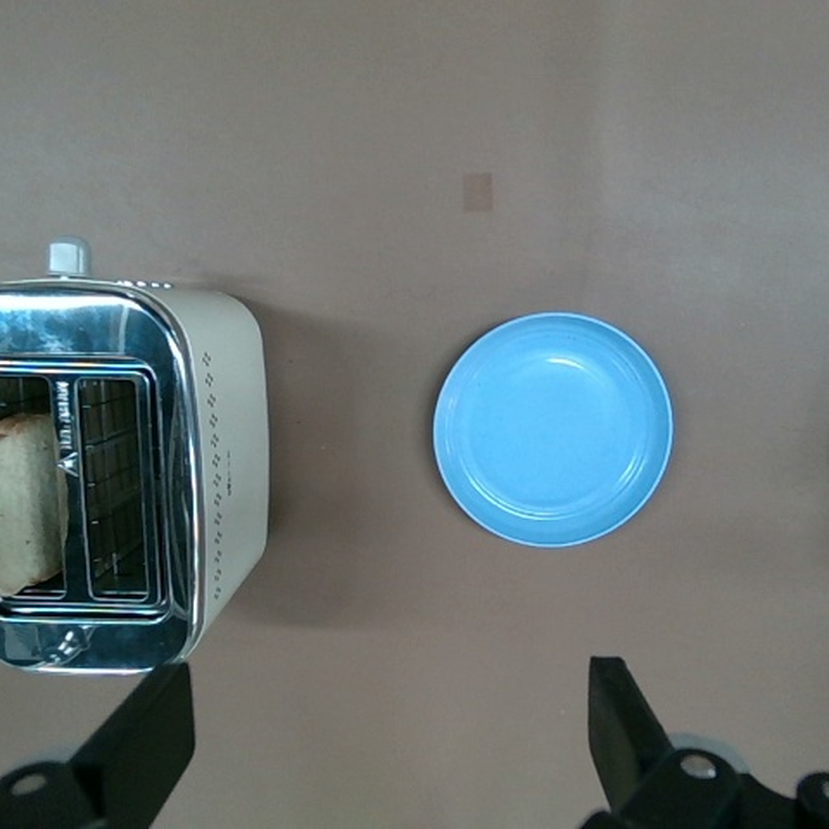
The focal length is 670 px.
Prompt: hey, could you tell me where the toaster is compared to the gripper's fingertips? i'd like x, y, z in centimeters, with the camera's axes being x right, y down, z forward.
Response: [-16.0, -9.3, 22.5]

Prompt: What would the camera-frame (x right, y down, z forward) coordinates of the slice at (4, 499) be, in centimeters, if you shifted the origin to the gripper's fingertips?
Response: [-24.0, -1.7, 22.0]

